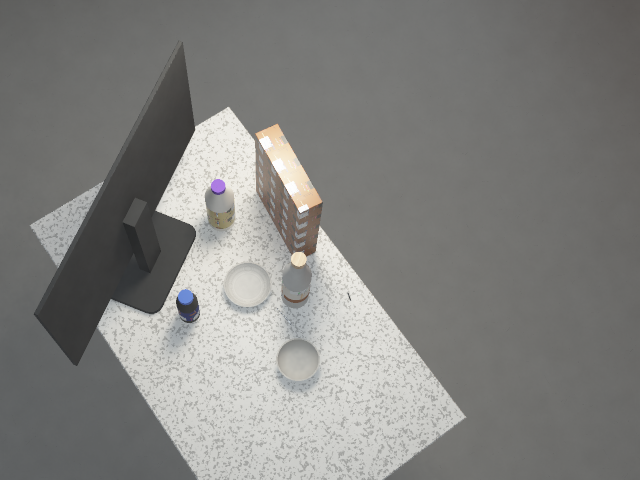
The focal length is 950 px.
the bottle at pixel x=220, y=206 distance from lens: 1.98 m
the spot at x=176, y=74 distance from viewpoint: 1.78 m
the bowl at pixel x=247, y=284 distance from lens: 2.06 m
